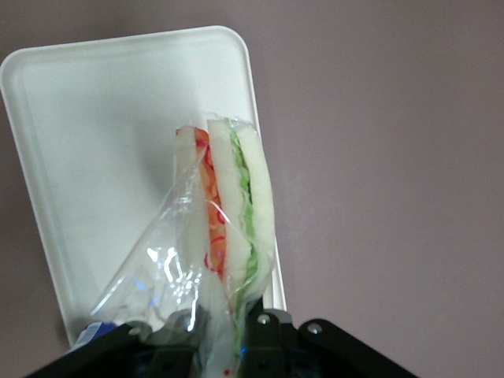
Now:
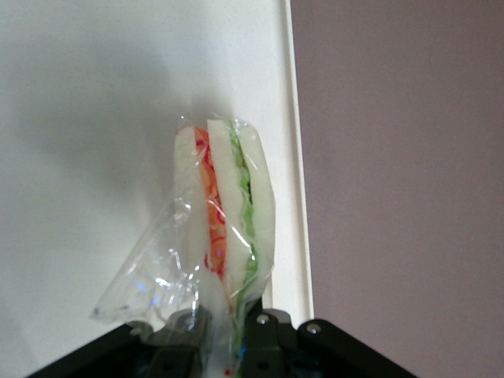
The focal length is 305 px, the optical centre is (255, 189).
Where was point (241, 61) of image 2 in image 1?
[223, 97]
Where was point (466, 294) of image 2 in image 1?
[387, 245]
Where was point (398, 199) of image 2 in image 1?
[330, 179]
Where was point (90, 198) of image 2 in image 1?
[135, 183]
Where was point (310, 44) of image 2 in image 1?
[265, 86]
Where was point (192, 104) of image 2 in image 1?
[195, 124]
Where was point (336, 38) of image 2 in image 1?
[280, 82]
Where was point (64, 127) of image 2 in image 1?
[121, 140]
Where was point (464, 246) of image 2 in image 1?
[380, 210]
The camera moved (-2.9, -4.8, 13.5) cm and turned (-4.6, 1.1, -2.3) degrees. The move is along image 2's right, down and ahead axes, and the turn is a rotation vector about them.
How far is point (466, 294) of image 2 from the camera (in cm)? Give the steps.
In image 1: (387, 245)
Lens distortion: small
Corrected for the turn = (387, 245) rotated by (4.6, -1.1, 2.3) degrees = (377, 225)
Disparity in x = 377 - 466 = -89 px
Pixels from centre = 377 - 255 = 122 px
Depth = (focal length * move right - pixels from centre * move ahead) / disparity = (305 * (-2.9) - 122 * 13.5) / (-89) = (-884.5 - 1647) / (-89) = -2531.5 / (-89) = 28.4 cm
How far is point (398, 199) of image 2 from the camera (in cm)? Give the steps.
In image 1: (330, 179)
Lens distortion: small
Corrected for the turn = (330, 179) rotated by (4.6, -1.1, 2.3) degrees = (325, 157)
Disparity in x = 325 - 398 = -73 px
Pixels from centre = 325 - 255 = 70 px
Depth = (focal length * move right - pixels from centre * move ahead) / disparity = (305 * (-2.9) - 70 * 13.5) / (-73) = (-884.5 - 945) / (-73) = -1829.5 / (-73) = 25.1 cm
